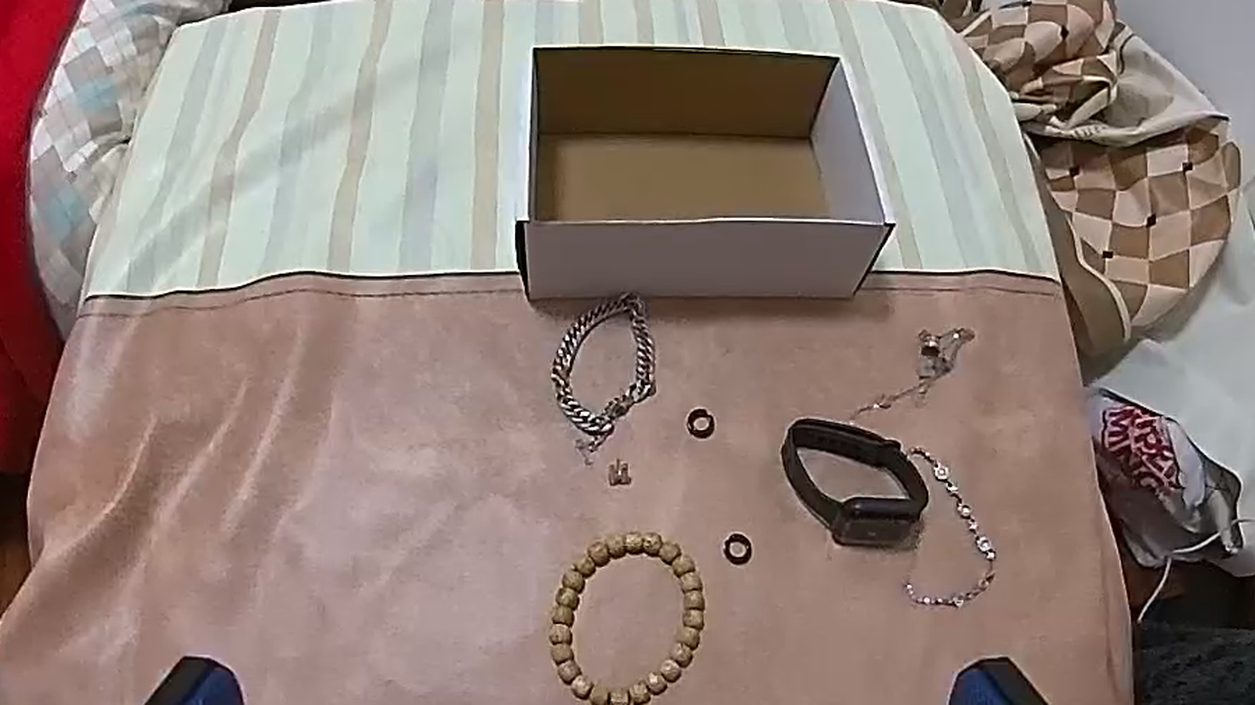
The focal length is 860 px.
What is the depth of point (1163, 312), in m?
0.717
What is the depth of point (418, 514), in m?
0.388
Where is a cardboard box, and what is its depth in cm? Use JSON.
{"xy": [680, 168], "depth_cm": 47.0}
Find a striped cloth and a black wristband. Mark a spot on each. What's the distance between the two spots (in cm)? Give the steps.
Striped cloth: pixel (339, 136), depth: about 47.4 cm
Black wristband: pixel (874, 521), depth: about 37.0 cm
Offset in the image plane: about 34.9 cm
Depth offset = 47.4 - 37.0 = 10.4 cm
Distance = sqrt(offset in the image plane^2 + depth offset^2) = sqrt(34.9^2 + 10.4^2) = 36.4 cm
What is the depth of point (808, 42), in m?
0.520
